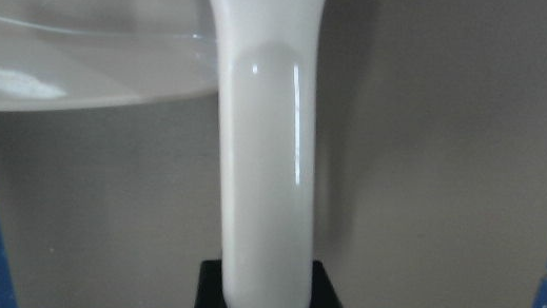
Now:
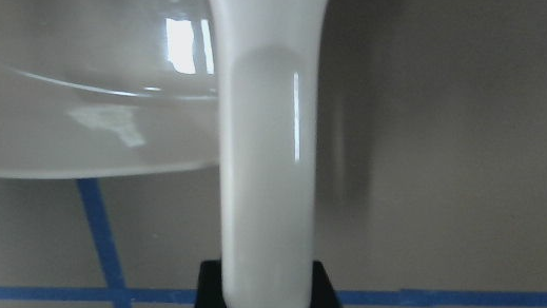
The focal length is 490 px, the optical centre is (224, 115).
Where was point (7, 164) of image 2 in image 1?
out of view
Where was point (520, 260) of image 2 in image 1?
[433, 284]
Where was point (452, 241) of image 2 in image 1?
[366, 261]
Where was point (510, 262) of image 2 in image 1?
[423, 286]
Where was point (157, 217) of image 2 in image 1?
[54, 228]
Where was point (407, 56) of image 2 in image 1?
hidden
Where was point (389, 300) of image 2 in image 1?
out of view
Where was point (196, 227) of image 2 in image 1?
[97, 240]
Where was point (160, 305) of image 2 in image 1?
out of view
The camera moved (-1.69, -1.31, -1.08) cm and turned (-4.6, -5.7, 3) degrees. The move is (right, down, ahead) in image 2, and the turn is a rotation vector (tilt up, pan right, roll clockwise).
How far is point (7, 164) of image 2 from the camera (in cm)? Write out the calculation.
Match in image 1: out of view, so can't triangulate
Depth by eye ≈ 18.6 cm
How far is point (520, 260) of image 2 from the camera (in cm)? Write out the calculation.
Match in image 1: (433, 284)
Lens distortion: small
Without the rotation = (433, 284) rotated by (4.6, 5.7, -3) degrees = (495, 236)
Disparity in x = 495 − 520 = -25 px
Pixels from centre = 495 − 224 = 271 px
Depth = (focal length × move right − pixels from centre × move ahead) ÷ disparity = (490 × (-1.69) − 271 × (-1.08)) ÷ (-25) = (-828.1 − (-292.68)) ÷ (-25) = -535.42 ÷ (-25) = 21.4 cm
